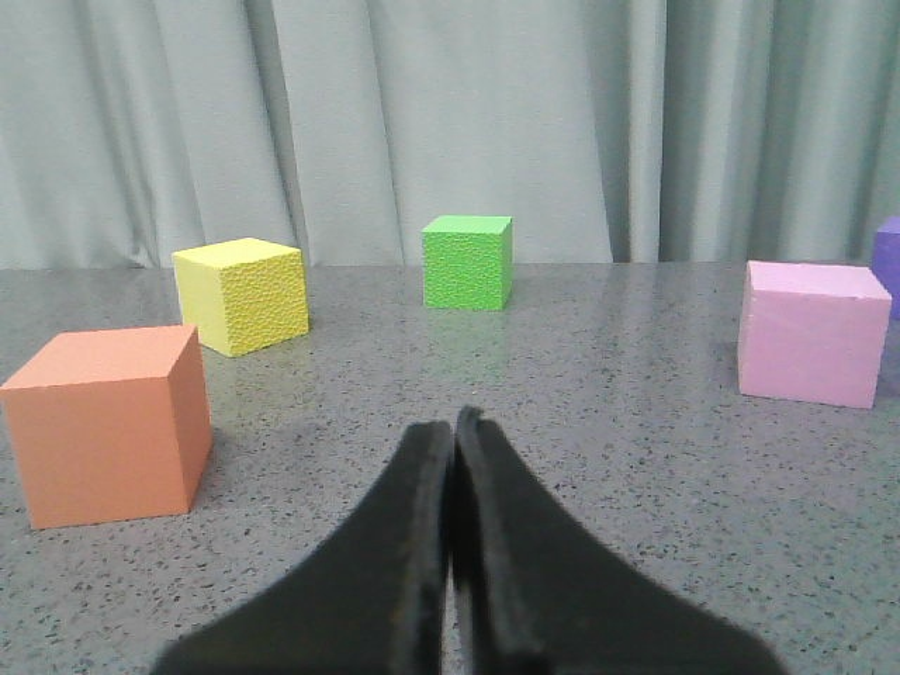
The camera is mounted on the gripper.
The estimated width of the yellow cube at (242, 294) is 3 inches.
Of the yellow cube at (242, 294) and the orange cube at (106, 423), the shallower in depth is the orange cube.
